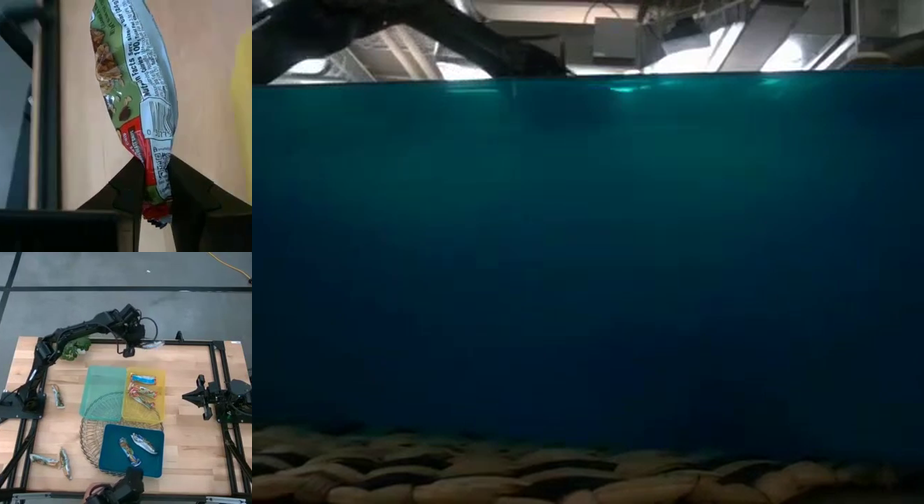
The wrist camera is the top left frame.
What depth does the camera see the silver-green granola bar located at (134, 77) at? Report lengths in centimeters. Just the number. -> 9.4
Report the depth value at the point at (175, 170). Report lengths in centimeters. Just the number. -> 8.5
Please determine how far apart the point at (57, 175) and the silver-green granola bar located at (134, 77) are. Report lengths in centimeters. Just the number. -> 16.1
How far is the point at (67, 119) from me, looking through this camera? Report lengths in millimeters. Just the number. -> 247
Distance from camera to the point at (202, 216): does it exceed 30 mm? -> yes
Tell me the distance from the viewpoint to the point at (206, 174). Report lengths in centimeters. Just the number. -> 21.8
